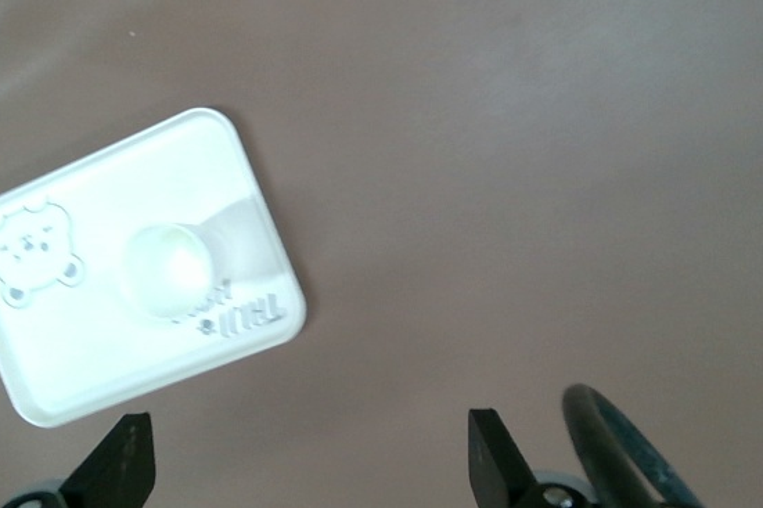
State the lateral offset of the tray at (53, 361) with respect to the gripper tips. (Unit: mm)
left: 268 mm
Is the gripper going to be short of the tray even after moving 800 mm in the direction it points? Yes or no?
no
